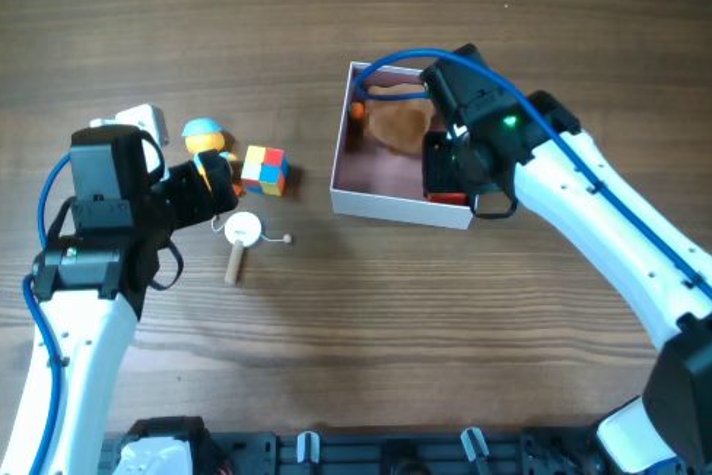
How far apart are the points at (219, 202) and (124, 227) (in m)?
0.150
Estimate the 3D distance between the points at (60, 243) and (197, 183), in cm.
17.4
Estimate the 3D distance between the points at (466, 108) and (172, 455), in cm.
43.3
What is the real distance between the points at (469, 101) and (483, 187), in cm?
14.9
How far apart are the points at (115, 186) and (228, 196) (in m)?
0.162
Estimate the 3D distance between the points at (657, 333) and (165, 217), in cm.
44.6
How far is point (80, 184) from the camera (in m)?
0.559
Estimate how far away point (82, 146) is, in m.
0.550
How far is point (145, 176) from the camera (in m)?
0.600
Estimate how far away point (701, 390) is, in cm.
41.6
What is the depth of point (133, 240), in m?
0.548
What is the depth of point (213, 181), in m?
0.705
